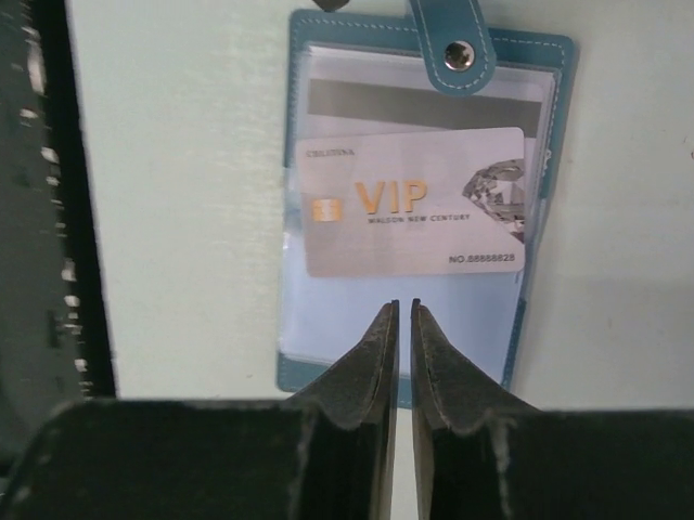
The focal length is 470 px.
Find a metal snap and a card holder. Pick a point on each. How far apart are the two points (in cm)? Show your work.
Metal snap: pixel (460, 51), depth ≈ 15.2 cm
Card holder: pixel (368, 91), depth ≈ 17.3 cm
Difference in the image plane ≈ 3.2 cm
Depth difference = 17.3 - 15.2 = 2.1 cm
Distance = sqrt(difference in the image plane^2 + depth difference^2) = sqrt(3.2^2 + 2.1^2) = 3.8 cm
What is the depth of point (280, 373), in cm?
21.0
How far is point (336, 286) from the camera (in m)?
0.193
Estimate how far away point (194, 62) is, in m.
0.184
